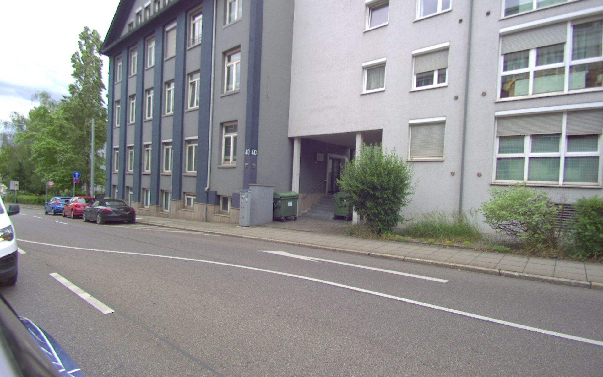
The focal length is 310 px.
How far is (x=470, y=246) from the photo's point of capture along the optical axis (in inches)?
350

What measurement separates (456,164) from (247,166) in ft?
29.4

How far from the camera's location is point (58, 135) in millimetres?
36101

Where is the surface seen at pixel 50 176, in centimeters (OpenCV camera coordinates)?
(-3092, -129, 3926)

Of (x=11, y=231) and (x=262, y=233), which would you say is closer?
(x=11, y=231)

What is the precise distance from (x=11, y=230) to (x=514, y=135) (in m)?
13.3

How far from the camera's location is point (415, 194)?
1240 centimetres

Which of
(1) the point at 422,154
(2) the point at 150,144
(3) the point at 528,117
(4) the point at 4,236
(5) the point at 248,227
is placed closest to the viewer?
(4) the point at 4,236

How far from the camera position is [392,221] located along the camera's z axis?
10769 millimetres

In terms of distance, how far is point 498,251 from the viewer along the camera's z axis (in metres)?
8.27

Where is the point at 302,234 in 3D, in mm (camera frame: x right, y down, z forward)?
(229, 1771, 12098)

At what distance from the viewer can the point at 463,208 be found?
11195 millimetres

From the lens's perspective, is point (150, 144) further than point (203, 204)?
Yes

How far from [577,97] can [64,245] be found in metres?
15.9

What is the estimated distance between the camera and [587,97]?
9144 mm

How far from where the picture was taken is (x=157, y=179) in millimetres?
21289

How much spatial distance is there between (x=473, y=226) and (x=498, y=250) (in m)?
1.75

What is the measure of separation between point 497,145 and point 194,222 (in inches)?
585

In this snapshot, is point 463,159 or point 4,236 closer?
point 4,236

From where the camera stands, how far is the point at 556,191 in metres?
9.57

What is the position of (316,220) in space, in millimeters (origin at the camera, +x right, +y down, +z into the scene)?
(1038, 1678, 16323)

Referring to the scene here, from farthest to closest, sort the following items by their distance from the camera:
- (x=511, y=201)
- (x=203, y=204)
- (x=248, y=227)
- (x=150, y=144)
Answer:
(x=150, y=144) > (x=203, y=204) > (x=248, y=227) > (x=511, y=201)

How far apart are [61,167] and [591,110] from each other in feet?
147
